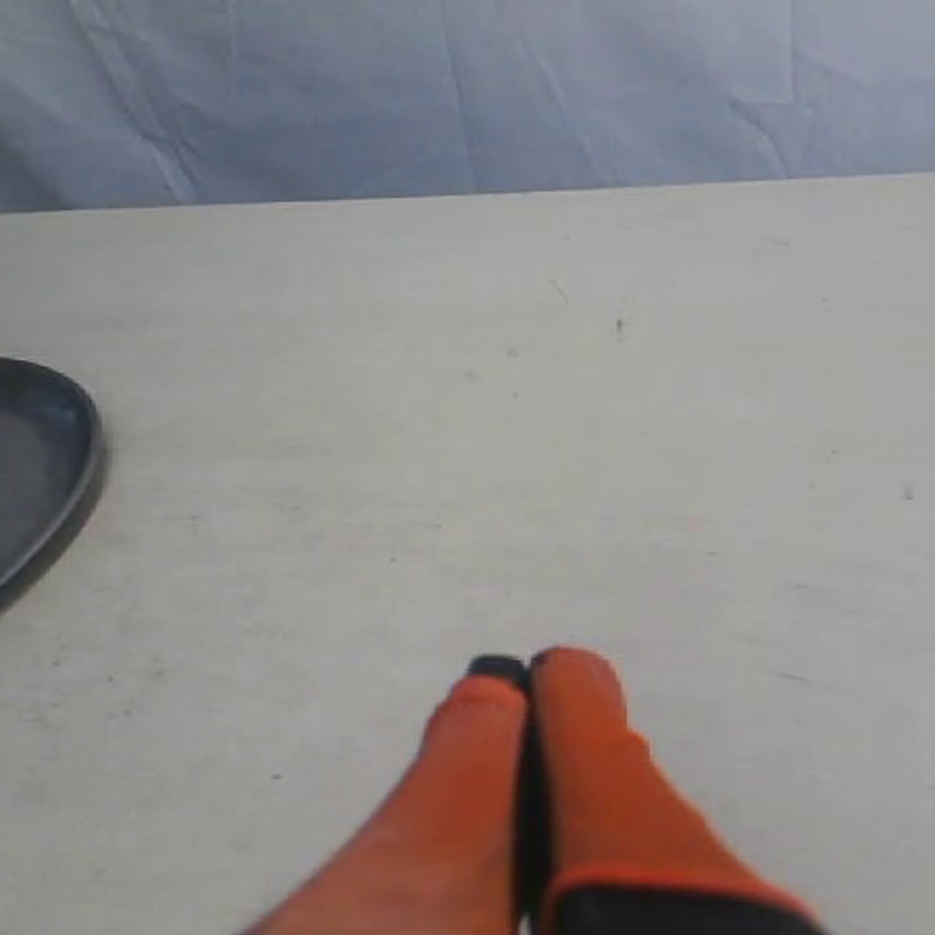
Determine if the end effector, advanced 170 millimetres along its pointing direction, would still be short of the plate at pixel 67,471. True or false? true
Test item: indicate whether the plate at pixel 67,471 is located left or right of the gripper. left
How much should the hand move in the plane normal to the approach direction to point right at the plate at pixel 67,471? left by 204 millimetres, then down by 95 millimetres
